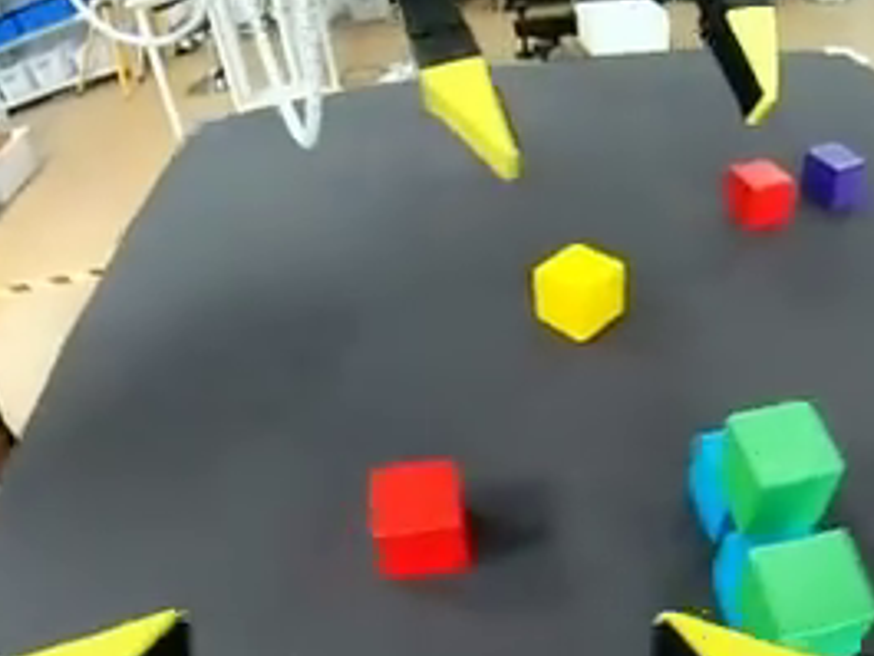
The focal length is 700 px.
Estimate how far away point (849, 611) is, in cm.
15.3
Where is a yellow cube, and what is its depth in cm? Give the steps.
Location: (582, 278)
Endpoints: (578, 245), (578, 341)
Size in the image = 341 - 245 = 96 px
Actual size ~ 4.6 cm
Depth = focal length * actual size / size in the image = 700 * 4.6 / 96 = 33.5 cm
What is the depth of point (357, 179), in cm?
48.0
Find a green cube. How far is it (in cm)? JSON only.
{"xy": [780, 453], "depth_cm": 19.5}
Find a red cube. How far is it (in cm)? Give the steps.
Location: (413, 499)
Endpoints: (411, 461), (424, 576)
Size in the image = sqrt((424 - 411)**2 + (576 - 461)**2) = 116 px
Actual size ~ 4.2 cm
Depth = focal length * actual size / size in the image = 700 * 4.2 / 116 = 25.3 cm
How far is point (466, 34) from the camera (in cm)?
20.5
